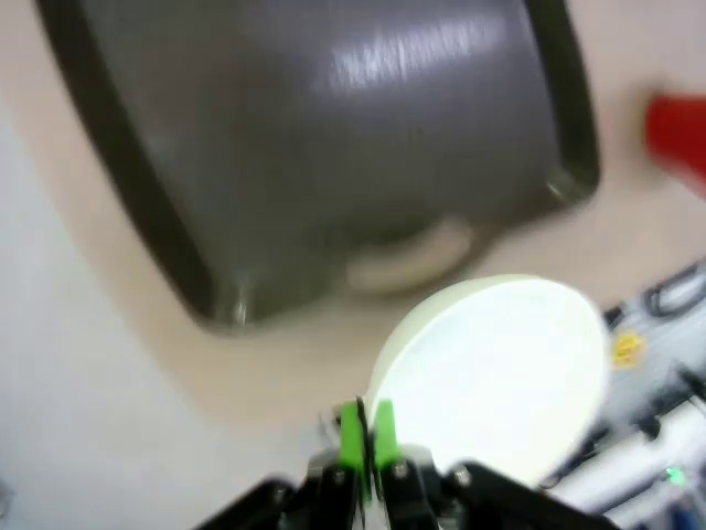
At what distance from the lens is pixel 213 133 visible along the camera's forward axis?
8.12 inches

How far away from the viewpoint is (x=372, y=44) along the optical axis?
19.6 centimetres

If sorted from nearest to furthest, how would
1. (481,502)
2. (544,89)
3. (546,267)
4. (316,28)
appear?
(481,502) < (316,28) < (544,89) < (546,267)

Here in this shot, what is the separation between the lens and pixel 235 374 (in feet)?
1.022

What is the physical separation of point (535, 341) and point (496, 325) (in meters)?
0.022

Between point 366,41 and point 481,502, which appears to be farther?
point 366,41

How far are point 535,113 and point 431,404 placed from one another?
202 mm

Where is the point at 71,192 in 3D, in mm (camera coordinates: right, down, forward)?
(-168, -50, 203)

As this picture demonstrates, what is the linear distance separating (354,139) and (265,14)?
3.49 inches

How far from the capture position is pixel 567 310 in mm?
147

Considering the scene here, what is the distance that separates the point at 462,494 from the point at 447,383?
0.080 metres

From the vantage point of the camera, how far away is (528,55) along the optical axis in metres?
0.214

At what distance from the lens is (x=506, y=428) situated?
0.168 meters

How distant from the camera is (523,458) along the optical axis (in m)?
0.166

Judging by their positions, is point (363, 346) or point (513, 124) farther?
point (363, 346)

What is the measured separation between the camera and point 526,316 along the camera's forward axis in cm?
14.9

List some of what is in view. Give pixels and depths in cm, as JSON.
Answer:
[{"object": "white bowl", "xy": [496, 370], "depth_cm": 16.1}]

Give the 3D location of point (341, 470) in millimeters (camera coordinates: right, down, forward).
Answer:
(-1, 51, 96)
